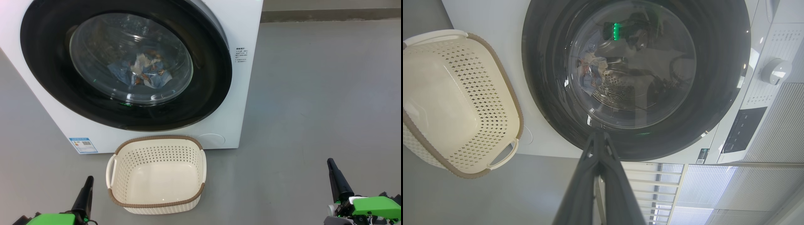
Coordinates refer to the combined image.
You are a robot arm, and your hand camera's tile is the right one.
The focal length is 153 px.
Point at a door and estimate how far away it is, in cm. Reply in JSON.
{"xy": [544, 93], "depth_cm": 36.2}
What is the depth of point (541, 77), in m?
0.34
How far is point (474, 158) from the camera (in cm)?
35.8
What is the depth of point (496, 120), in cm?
43.9
